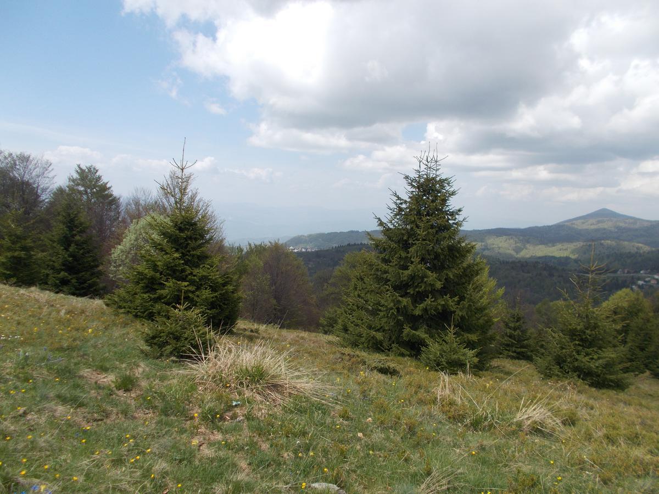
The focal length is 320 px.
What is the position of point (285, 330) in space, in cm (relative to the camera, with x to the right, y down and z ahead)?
(-215, 412, 1594)

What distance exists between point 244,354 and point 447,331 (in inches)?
232

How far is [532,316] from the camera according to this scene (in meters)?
60.8

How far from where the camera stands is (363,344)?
407 inches

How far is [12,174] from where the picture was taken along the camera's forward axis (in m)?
29.4

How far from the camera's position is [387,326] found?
9.84 m

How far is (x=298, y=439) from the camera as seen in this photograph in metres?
3.92

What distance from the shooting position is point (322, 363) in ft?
24.7

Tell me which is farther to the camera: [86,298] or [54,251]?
[54,251]

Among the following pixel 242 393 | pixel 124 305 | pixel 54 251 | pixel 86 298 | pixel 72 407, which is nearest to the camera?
pixel 72 407

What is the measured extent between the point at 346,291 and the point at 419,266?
583 inches

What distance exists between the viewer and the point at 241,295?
954cm

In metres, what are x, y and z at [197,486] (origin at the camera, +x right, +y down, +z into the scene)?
(-1.17, 2.13, 2.88)

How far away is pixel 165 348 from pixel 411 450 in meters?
4.78

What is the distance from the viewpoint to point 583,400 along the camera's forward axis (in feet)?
22.6

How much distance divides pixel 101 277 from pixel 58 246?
99.4 inches

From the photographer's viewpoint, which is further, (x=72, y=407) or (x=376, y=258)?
(x=376, y=258)

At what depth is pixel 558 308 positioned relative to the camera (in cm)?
1369

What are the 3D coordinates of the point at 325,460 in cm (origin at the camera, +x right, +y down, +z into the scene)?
(-5, 236, 358)

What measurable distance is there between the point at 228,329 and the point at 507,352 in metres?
24.1

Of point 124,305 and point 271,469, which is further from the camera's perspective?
point 124,305

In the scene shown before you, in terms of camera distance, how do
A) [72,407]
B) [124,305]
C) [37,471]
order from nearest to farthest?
1. [37,471]
2. [72,407]
3. [124,305]

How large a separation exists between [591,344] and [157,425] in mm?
15196
